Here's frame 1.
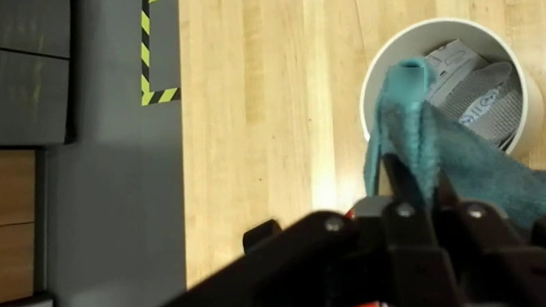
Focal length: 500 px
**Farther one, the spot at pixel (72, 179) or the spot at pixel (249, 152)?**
the spot at pixel (72, 179)

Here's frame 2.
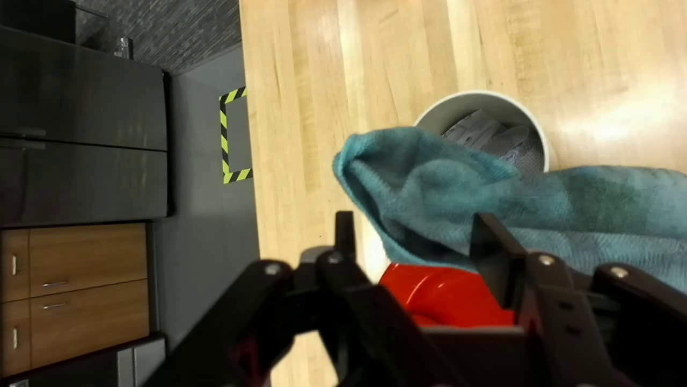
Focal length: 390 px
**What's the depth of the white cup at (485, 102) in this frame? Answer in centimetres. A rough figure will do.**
29 centimeters

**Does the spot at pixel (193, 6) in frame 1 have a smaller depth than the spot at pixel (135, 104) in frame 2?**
yes

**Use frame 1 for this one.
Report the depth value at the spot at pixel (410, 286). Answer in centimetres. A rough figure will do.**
9 centimeters

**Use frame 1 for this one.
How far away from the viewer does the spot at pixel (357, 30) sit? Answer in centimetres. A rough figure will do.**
45 centimeters

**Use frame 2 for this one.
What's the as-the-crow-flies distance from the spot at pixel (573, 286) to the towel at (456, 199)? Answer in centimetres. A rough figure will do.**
9 centimeters

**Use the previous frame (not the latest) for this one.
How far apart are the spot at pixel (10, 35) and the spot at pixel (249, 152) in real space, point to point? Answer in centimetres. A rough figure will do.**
211 centimeters

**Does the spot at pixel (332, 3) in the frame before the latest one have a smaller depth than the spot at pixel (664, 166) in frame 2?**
no

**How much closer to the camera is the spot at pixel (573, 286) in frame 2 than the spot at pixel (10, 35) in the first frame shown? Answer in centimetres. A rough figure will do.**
215 centimeters

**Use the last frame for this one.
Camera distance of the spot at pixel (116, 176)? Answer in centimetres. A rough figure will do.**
217 centimeters

